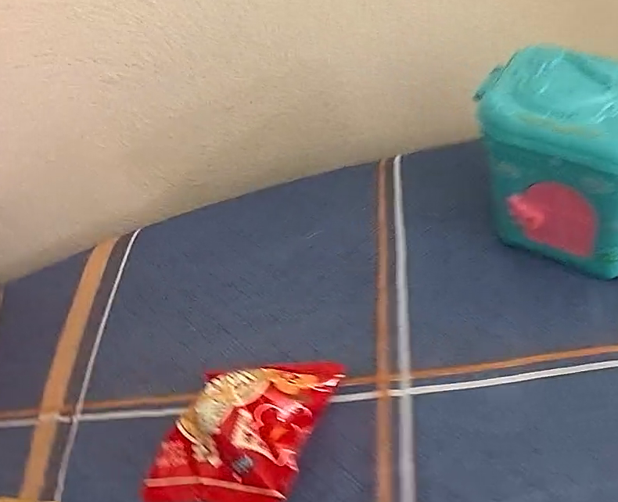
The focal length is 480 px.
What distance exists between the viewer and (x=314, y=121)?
33.6 centimetres

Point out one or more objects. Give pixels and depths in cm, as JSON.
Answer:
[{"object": "blue striped cloth", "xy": [540, 464], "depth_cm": 15.8}]

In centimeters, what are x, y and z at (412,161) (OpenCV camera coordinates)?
(6.4, -5.9, 29.9)

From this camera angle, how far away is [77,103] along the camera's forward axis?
326 mm

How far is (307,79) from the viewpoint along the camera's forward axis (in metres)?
0.314

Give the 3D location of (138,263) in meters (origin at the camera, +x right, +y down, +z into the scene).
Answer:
(-0.121, 0.005, 0.332)

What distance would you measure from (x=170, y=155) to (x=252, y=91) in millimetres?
85

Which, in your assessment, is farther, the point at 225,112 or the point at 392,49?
the point at 225,112

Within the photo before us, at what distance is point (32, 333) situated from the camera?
1.108ft

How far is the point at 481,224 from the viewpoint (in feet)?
0.810

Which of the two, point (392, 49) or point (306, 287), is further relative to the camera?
point (392, 49)

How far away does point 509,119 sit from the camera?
0.177 meters

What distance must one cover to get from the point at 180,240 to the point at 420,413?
0.689 feet

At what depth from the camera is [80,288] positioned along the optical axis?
1.131ft

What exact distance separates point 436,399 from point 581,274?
0.319 ft

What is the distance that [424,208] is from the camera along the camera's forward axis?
26.7cm

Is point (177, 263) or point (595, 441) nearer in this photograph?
point (595, 441)

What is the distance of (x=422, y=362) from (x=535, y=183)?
94 millimetres
